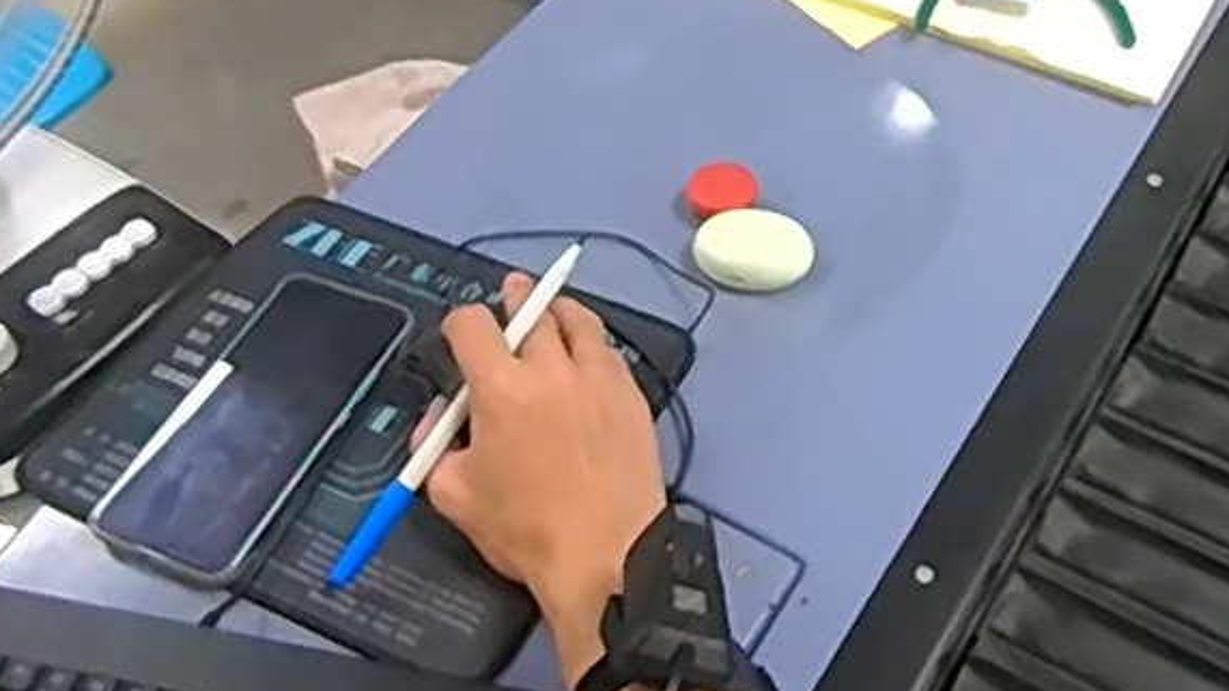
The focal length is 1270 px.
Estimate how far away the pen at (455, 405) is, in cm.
54.5
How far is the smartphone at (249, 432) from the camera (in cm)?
58.5
